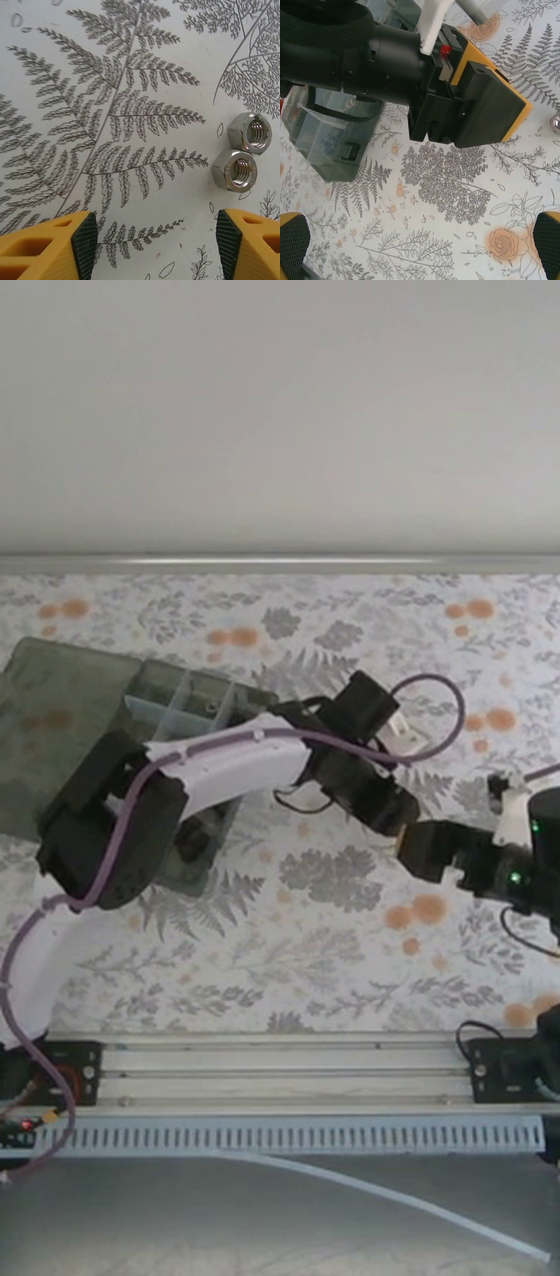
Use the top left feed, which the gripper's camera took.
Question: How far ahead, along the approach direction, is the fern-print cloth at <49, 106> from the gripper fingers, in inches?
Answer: about 0.6 in

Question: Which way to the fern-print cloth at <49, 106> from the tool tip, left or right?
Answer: left

